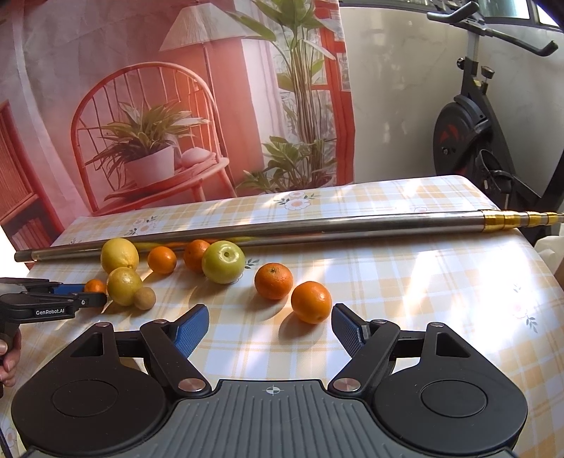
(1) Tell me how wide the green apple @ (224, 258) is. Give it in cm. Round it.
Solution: 5
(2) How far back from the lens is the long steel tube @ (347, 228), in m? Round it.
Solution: 0.29
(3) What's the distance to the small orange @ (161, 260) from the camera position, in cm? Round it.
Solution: 31
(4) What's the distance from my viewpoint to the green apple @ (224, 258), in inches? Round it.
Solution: 11
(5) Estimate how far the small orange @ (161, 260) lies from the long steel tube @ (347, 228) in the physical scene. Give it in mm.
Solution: 227
